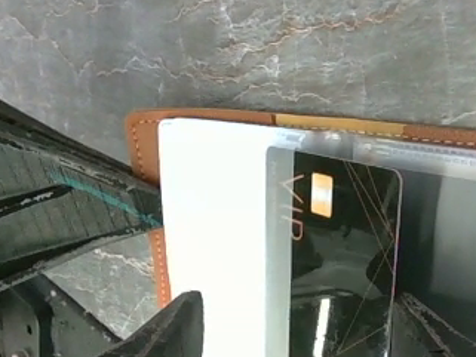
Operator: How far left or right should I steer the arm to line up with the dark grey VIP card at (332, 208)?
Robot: Close to 1.0 cm to the right.
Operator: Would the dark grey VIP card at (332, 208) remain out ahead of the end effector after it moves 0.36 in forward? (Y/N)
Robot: Y
